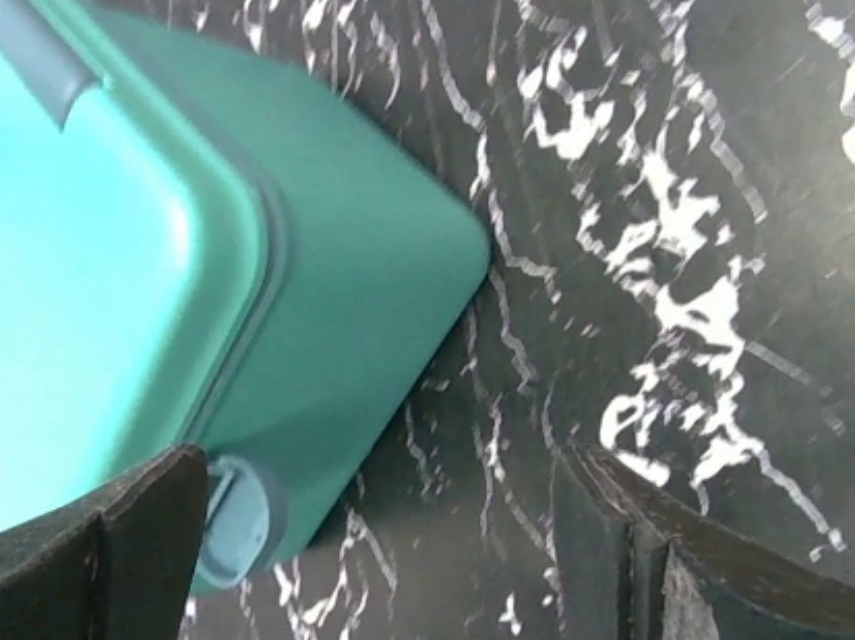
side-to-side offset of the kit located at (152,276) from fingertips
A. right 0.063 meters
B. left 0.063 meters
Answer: B
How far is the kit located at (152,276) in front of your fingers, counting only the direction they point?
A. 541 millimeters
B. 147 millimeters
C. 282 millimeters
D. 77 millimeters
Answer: D
